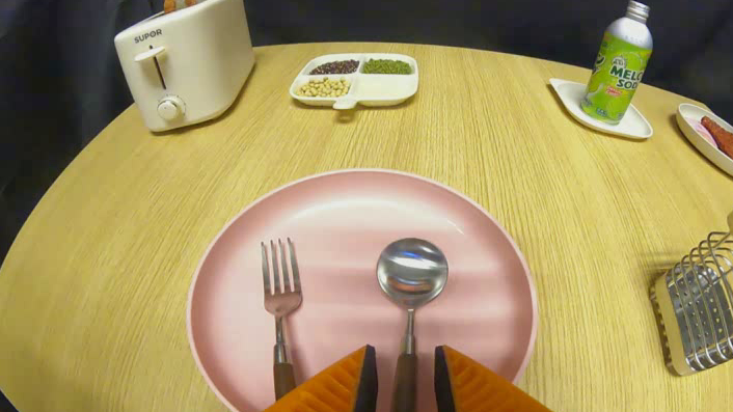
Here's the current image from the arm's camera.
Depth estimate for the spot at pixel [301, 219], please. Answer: 24.1 centimeters
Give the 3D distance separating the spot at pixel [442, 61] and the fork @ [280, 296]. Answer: 47.0 centimeters
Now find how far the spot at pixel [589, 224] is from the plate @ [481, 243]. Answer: 11.0 centimeters
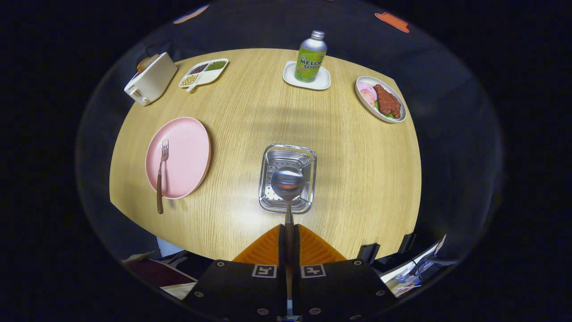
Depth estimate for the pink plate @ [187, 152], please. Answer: 27.1 centimeters
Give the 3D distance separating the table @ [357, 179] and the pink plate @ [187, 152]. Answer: 38.6 centimeters
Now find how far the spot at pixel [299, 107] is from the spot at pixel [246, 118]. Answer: 13.1 centimeters
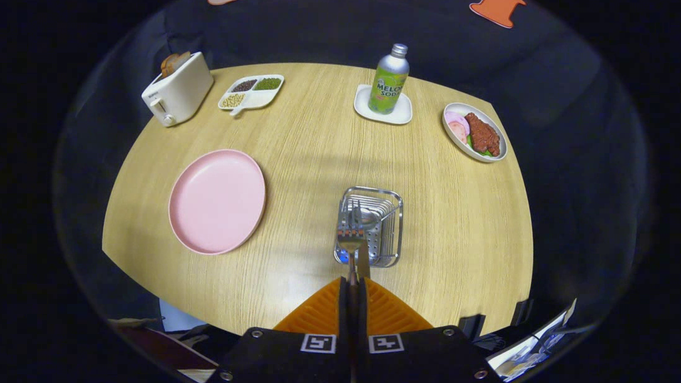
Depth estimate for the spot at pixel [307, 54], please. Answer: 56.5 centimeters
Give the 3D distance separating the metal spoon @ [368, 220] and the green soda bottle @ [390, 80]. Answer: 28.8 centimeters
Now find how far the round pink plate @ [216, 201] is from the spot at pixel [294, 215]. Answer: 14.5 centimeters
